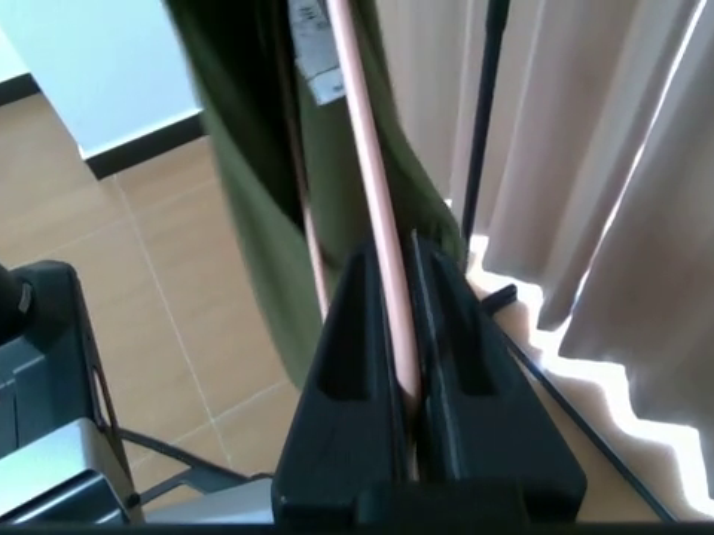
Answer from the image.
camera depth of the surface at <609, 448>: 0.93 m.
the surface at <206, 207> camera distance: 1.57 m.
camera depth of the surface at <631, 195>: 0.76 m.
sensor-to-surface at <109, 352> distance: 1.31 m.
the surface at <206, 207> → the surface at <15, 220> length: 0.75 m.
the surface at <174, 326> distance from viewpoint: 1.32 m.
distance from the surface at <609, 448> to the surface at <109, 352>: 1.24 m.
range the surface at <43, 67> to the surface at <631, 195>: 1.59 m.
